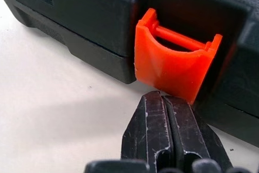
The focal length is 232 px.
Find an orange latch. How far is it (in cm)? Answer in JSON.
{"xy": [177, 66], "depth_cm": 7.2}
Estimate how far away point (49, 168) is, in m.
0.096
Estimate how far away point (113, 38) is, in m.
0.083
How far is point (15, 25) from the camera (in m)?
0.139
